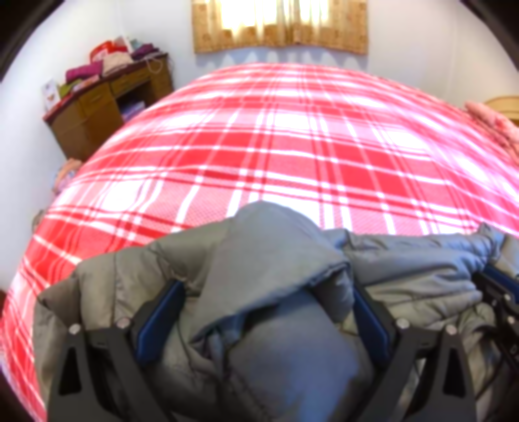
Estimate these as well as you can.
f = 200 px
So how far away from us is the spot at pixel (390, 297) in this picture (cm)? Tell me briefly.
Approximately 8.9 cm.
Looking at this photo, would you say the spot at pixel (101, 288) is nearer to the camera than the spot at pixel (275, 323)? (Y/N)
N
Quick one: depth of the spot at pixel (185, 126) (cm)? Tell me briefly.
Roughly 24.0 cm.
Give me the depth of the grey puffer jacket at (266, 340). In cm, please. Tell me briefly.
The grey puffer jacket at (266, 340) sits about 6.2 cm away.
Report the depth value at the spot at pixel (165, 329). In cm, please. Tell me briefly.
7.8 cm, roughly.
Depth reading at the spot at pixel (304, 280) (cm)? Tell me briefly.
Maybe 7.0 cm.
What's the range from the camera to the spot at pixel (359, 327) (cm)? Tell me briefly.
Roughly 7.7 cm from the viewpoint.
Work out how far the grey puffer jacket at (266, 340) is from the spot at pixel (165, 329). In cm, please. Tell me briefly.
Straight line: 5.1 cm.
